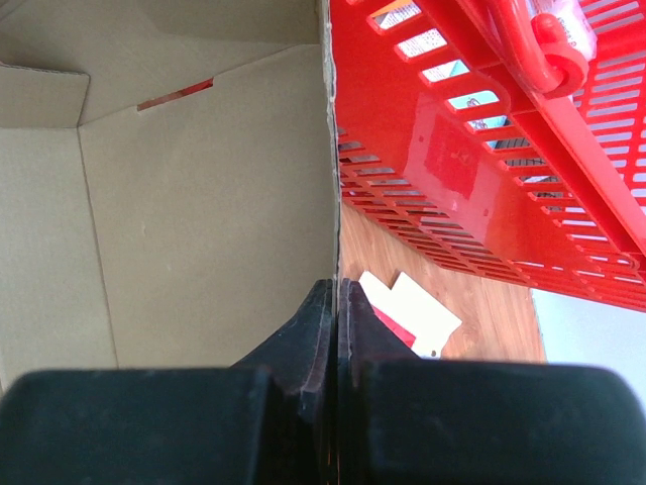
Input: What distance is the spot at pixel (497, 426) from the camera at (cm)? Number only.
Output: 3.1
Input: What distance is the spot at pixel (571, 245) from the camera at (cm)? Number only.
Output: 25.2
Input: What distance is the spot at pixel (564, 211) from the camera at (cm)? Number only.
Output: 21.0
Input: What distance is the spot at pixel (113, 84) from the camera at (cm)? Number only.
Output: 23.3
Input: What distance is the spot at pixel (423, 36) from the camera at (cm)? Number only.
Output: 15.2
